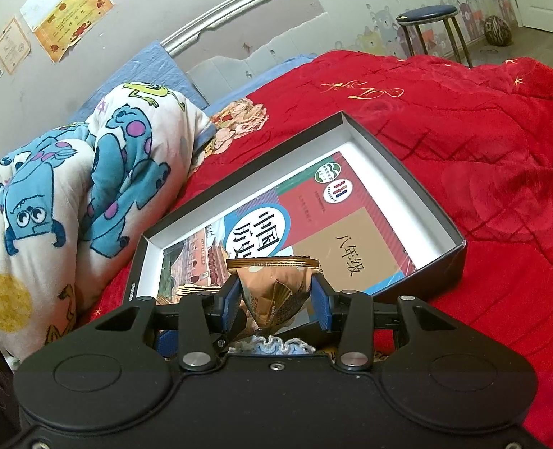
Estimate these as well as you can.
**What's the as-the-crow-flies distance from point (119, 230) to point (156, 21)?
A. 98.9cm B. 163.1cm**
A

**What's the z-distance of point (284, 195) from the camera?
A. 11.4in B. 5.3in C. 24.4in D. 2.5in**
A

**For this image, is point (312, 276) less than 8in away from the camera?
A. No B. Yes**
B

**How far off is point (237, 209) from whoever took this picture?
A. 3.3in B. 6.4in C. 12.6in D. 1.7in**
C

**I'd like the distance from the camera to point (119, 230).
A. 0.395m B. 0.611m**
A

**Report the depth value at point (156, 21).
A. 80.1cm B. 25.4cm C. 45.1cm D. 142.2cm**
A

